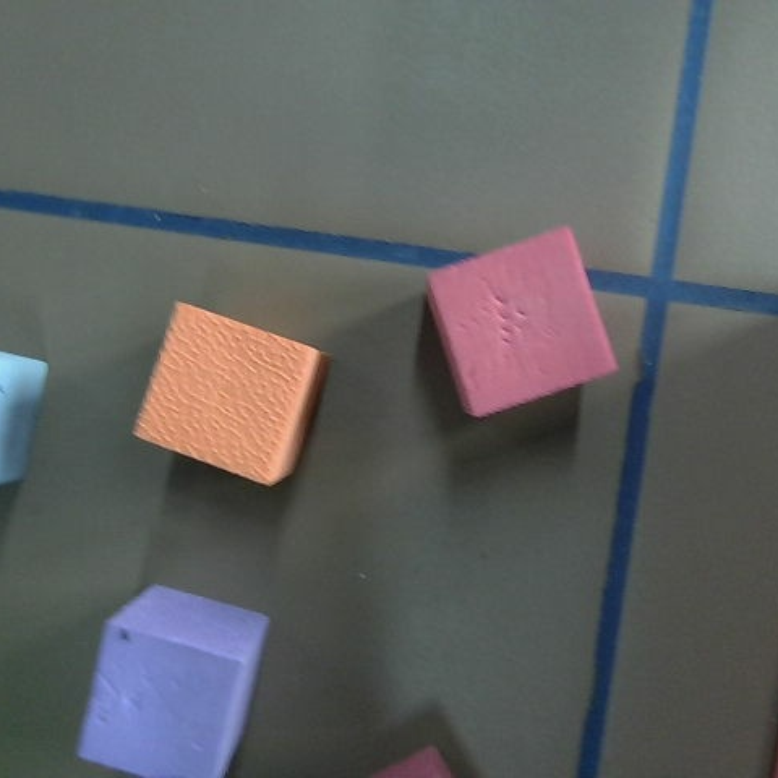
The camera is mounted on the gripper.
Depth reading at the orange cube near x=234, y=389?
Maybe 31.1cm.

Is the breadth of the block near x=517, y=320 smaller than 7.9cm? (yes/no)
Yes.

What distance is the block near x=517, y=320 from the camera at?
Somewhere near 30.3cm.

